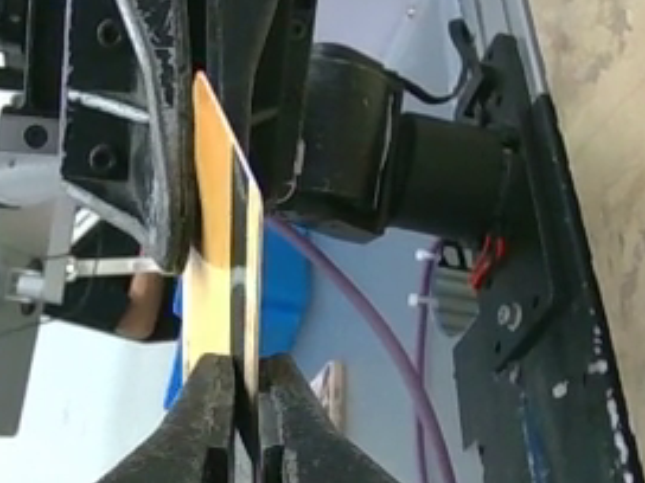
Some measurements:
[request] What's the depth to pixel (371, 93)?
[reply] About 45.8 centimetres from the camera.
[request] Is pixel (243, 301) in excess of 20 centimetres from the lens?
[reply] nope
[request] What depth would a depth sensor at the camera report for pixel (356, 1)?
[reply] Its depth is about 78.6 centimetres.
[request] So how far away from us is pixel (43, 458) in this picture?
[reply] It's about 290.2 centimetres away.
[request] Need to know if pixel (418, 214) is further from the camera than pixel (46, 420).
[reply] nope
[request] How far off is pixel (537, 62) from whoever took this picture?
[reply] 52.6 centimetres or so.
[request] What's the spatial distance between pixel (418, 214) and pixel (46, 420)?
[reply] I get 269.8 centimetres.
